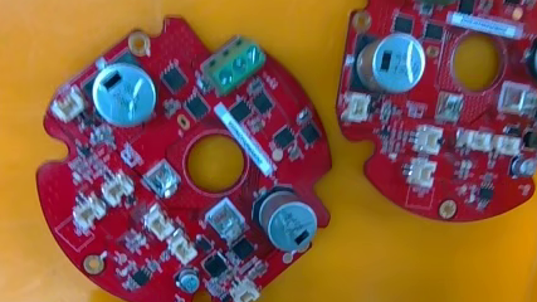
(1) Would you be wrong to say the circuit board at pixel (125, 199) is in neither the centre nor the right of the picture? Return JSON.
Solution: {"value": "no"}
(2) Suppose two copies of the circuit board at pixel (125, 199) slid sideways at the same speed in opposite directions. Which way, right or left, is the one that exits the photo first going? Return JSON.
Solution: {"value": "left"}
